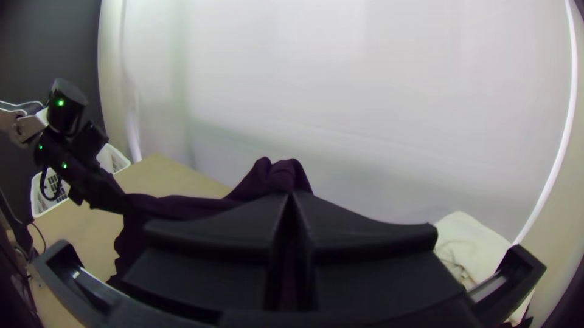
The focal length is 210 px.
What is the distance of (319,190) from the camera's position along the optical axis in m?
0.592

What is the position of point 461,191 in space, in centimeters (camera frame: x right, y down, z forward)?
(45.5, 13.9, 41.4)

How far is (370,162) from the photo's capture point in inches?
19.99

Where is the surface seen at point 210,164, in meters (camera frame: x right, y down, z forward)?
(-0.314, 0.098, 0.758)

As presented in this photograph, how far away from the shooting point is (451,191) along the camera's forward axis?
1.405 ft

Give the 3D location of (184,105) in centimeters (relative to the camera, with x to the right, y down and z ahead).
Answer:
(-41.3, -13.1, 71.8)

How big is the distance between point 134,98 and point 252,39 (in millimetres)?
780

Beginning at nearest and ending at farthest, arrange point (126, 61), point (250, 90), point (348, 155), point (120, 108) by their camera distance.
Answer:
point (348, 155) < point (250, 90) < point (126, 61) < point (120, 108)

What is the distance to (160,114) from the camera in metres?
0.792

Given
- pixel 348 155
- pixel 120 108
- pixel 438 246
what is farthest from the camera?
pixel 120 108

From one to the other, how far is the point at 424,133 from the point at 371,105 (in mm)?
147

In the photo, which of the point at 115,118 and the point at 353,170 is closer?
the point at 353,170

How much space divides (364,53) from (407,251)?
0.475 meters

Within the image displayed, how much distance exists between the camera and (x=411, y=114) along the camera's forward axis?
0.430 metres

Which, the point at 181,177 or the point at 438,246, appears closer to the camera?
the point at 438,246

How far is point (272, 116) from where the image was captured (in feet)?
1.910

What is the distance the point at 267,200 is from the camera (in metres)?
0.081

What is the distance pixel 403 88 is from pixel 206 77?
1.926 feet

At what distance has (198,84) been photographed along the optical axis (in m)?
0.657

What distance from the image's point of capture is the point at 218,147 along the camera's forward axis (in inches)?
27.97

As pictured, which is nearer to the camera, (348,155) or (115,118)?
(348,155)

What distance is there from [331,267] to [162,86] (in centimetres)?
92.2

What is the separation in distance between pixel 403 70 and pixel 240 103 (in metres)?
0.458
